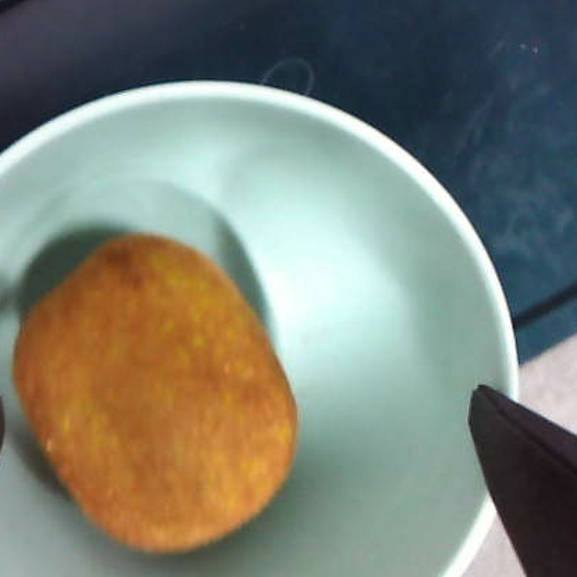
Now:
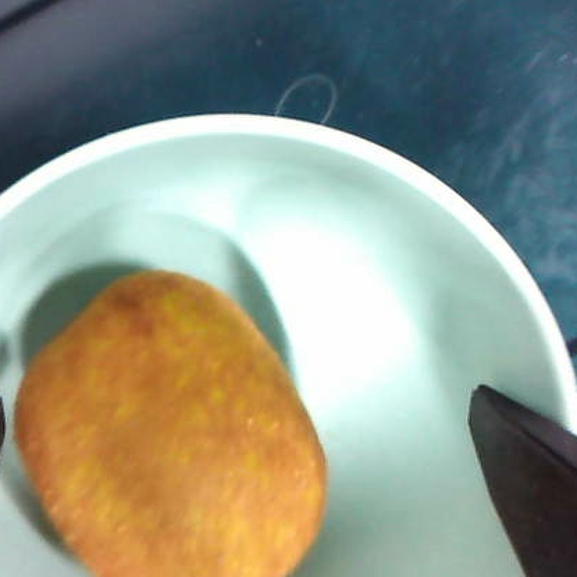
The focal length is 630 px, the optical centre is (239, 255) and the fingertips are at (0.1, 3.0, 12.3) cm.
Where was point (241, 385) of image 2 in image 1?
[220, 334]
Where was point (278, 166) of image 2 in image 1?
[260, 132]
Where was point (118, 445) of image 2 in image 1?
[109, 384]
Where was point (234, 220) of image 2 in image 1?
[218, 188]
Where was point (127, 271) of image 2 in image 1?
[118, 234]
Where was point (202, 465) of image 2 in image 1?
[184, 402]
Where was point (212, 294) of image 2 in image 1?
[195, 253]
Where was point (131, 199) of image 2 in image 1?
[122, 166]
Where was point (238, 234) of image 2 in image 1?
[222, 201]
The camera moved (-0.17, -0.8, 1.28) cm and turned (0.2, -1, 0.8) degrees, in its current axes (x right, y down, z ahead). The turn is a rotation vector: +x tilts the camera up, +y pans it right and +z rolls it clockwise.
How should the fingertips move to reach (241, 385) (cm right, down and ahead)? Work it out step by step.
Match in image 1: (220, 334)
Lens distortion: small
With the camera's turn undone = (220, 334) rotated by (-0.2, 1, -0.8) degrees = (232, 336)
Parallax in y = 336 - 385 = -49 px
Pixels from centre = 336 - 255 = 81 px
Depth = (focal length * move down - pixels from centre * move ahead) / parallax = (630 * (-0.8) - 81 * 1.28) / (-49) = (-504 - 103.68) / (-49) = -607.68 / (-49) = 12.4 cm
Right of the camera = (x - centre x) * depth / focal length = (241 - 239) * 12.4 / 630 = 0.0 cm
Down from the camera = (y - centre y) * depth / focal length = (385 - 255) * 12.4 / 630 = 2.6 cm
From the fingertips = (right, down, depth) - fingertips = (0.0, 2.6, 12.4) - (0.1, 3.0, 12.3) = (-0.1, -0.4, 0.1) cm
If I closed now, would that point be between the fingertips? yes
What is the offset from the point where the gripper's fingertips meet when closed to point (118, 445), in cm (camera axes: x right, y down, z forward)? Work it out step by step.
Match in image 1: (109, 384)
Lens distortion: small
With the camera's turn undone = (109, 384) rotated by (-0.2, 1, -0.8) degrees = (122, 388)
Parallax in y = 388 - 445 = -57 px
Pixels from centre = 388 - 255 = 133 px
Depth = (focal length * move down - pixels from centre * move ahead) / parallax = (630 * (-0.8) - 133 * 1.28) / (-57) = (-504 - 170.24) / (-57) = -674.24 / (-57) = 11.8 cm
Right of the camera = (x - centre x) * depth / focal length = (118 - 239) * 11.8 / 630 = -2.3 cm
Down from the camera = (y - centre y) * depth / focal length = (445 - 255) * 11.8 / 630 = 3.6 cm
From the fingertips = (right, down, depth) - fingertips = (-2.3, 3.6, 11.8) - (0.1, 3.0, 12.3) = (-2.4, 0.6, -0.5) cm
If I closed now, would that point be between the fingertips? maybe
